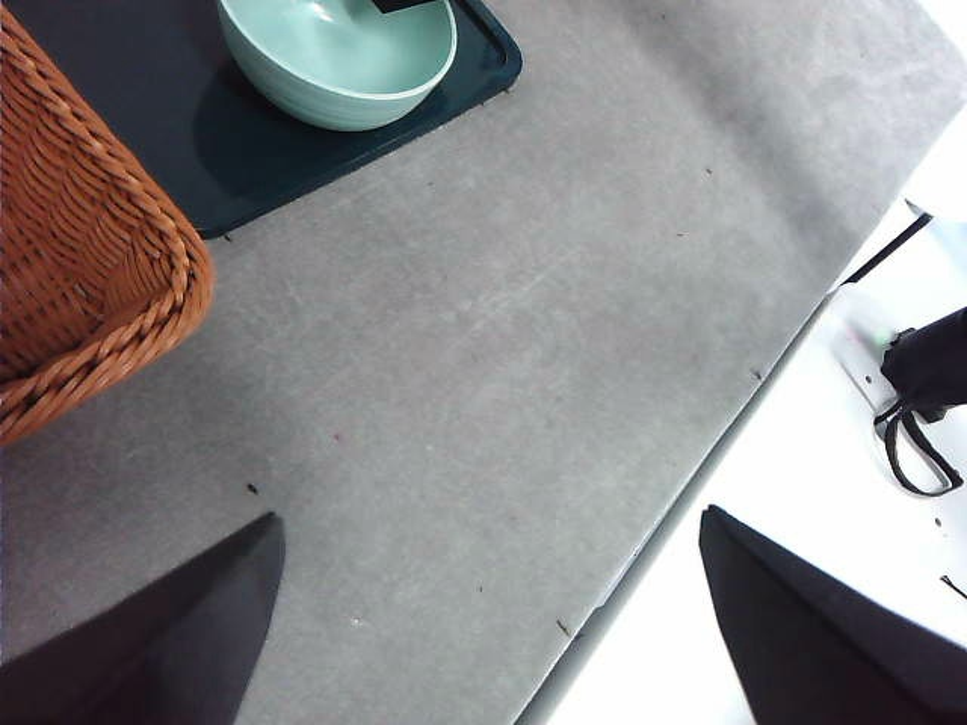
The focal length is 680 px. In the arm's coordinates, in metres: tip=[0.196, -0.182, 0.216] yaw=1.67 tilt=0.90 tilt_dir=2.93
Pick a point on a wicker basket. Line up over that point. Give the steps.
Wicker basket: pixel (106, 268)
Spot straight below the gripper: (328, 641)
Gap right in the image ~ -0.109 m
Gap up in the image ~ 0.132 m
Image right, in the arm's axes = (cos(yaw), sin(yaw)) = (cos(1.67), sin(1.67)) = (-0.099, 0.995)
Image up, in the arm's axes = (-sin(yaw), cos(yaw)) = (-0.995, -0.099)
Move = gap right * image right + gap up * image up = -0.109 * (-0.099, 0.995) + 0.132 * (-0.995, -0.099) = (-0.121, -0.122) m
New position = tip + move = (0.196, -0.182) + (-0.121, -0.122) = (0.075, -0.304) m
Distance to move = sqrt((-0.121)**2 + (-0.122)**2) = 0.172 m
Lined up to begin with (within 0.02 m)? 0.172 >= 0.02, so no
